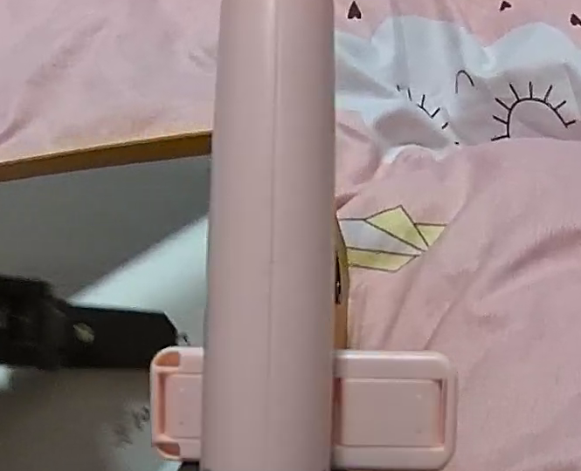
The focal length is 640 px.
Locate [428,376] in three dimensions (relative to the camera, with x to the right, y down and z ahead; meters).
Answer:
(0.026, 0.026, 0.123)

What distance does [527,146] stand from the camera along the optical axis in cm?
33.7

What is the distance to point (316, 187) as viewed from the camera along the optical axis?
122mm

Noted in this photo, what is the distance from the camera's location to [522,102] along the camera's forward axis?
396 millimetres

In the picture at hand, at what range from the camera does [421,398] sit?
0.399 feet

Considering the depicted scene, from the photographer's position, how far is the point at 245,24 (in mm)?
128

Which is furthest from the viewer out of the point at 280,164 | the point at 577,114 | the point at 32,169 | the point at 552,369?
the point at 577,114

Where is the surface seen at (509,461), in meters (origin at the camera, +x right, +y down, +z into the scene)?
(0.078, 0.077, 0.214)

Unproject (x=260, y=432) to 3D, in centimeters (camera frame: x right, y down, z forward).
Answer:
(-0.5, 3.3, 10.8)

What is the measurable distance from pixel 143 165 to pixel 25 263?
110 mm

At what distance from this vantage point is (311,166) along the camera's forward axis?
0.123 meters

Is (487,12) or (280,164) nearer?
(280,164)

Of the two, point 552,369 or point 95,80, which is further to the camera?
point 95,80

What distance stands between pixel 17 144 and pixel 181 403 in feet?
1.056

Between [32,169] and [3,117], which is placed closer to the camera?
[32,169]

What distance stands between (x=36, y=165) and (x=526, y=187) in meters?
0.231

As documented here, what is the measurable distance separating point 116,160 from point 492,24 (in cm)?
28.8

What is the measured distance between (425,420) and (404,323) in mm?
176

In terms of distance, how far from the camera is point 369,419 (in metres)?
0.121

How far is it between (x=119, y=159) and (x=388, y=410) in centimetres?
20.1

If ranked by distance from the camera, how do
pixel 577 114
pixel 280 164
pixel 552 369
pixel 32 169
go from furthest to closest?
pixel 577 114 > pixel 32 169 > pixel 552 369 > pixel 280 164

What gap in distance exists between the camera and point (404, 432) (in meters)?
0.120

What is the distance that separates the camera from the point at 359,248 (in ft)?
1.110
